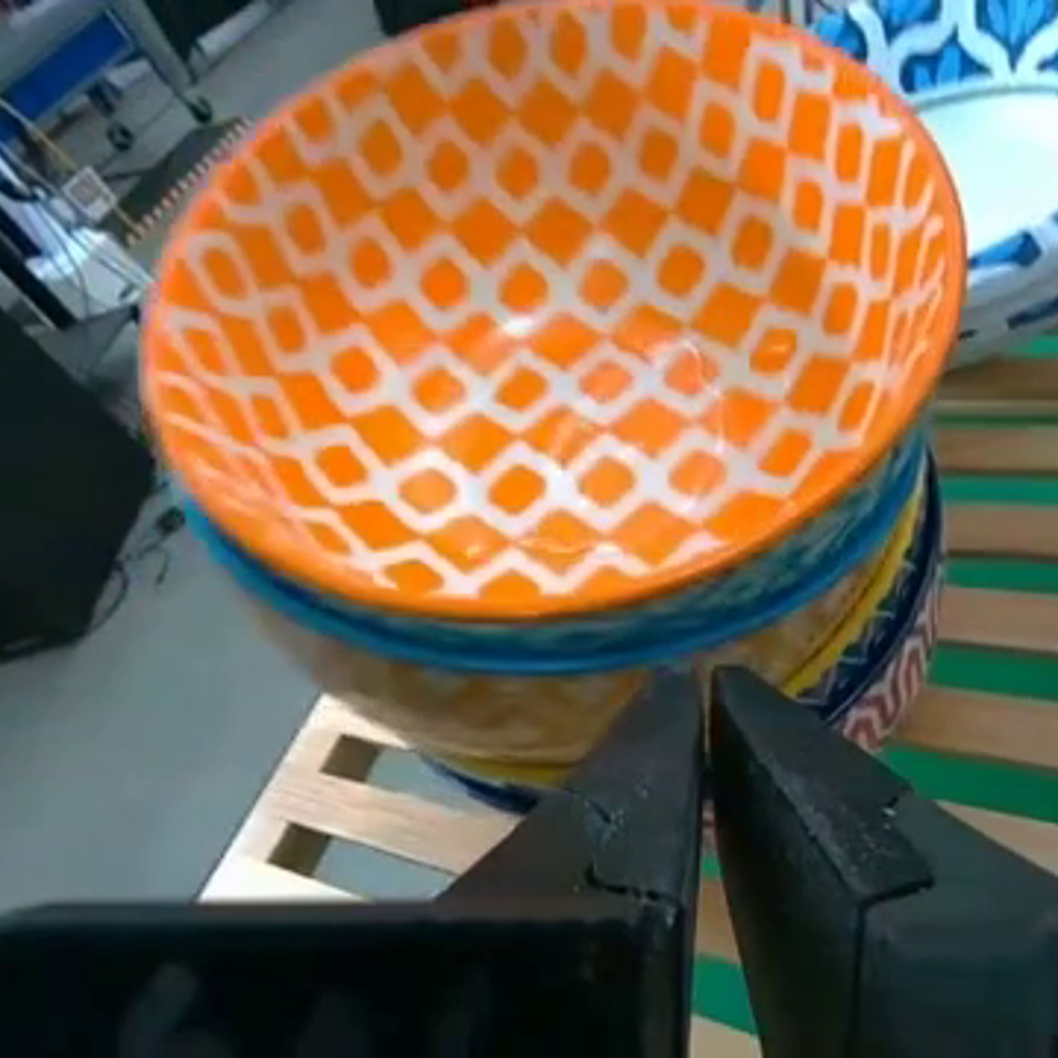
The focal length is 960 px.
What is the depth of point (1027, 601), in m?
0.22
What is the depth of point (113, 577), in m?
2.26
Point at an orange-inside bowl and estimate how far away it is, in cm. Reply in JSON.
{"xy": [553, 318], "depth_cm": 18.6}
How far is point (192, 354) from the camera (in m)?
0.14
